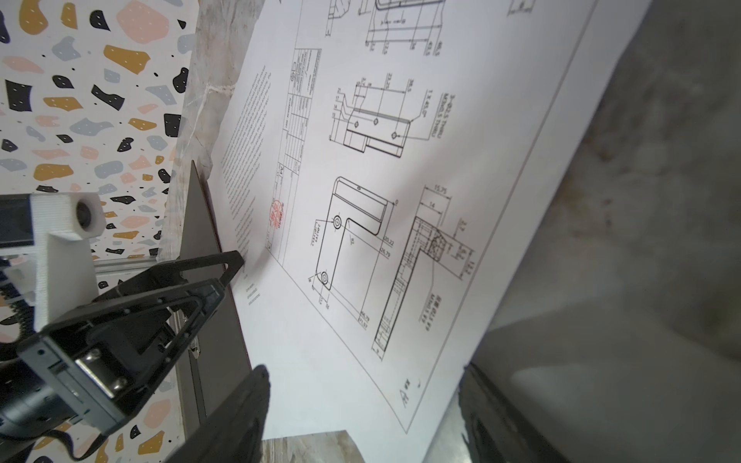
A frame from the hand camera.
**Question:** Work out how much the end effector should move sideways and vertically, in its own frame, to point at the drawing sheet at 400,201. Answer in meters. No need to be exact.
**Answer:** Right 0.02 m, up 0.04 m

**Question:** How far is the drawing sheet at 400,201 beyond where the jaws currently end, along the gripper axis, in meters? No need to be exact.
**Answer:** About 0.05 m

